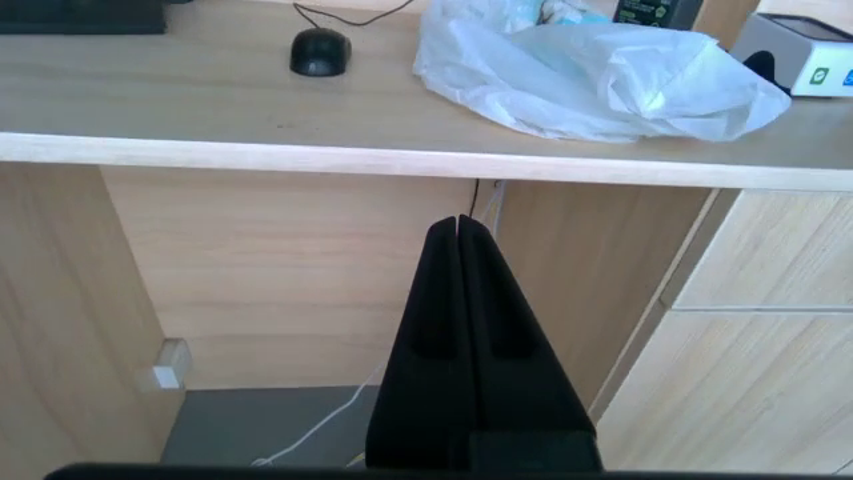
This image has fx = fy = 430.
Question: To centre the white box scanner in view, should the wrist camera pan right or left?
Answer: right

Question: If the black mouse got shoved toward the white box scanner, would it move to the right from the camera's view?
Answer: yes

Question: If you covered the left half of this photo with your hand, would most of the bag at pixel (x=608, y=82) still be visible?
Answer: yes

